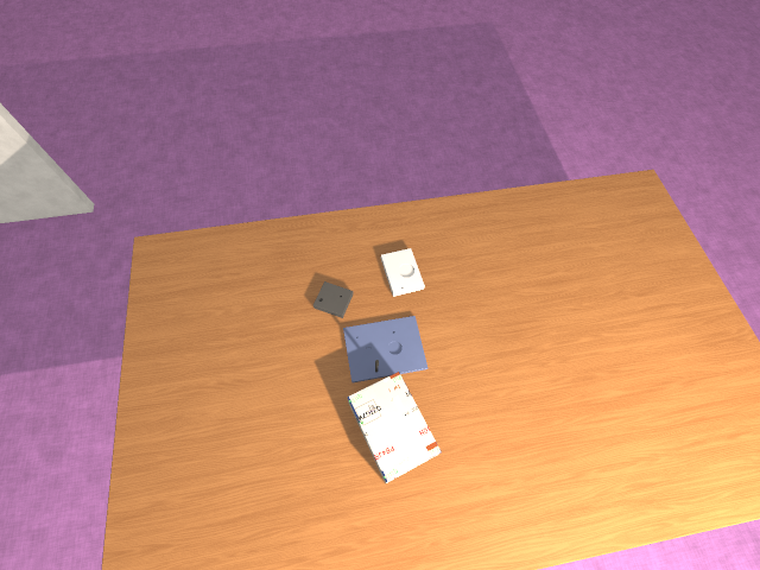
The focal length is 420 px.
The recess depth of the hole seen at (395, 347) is 0.5cm.
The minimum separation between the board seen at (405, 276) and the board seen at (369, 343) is 5.4cm.
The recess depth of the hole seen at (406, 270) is 0.4cm.
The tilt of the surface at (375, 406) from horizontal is 0°.
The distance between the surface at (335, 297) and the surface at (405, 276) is 15.7cm.
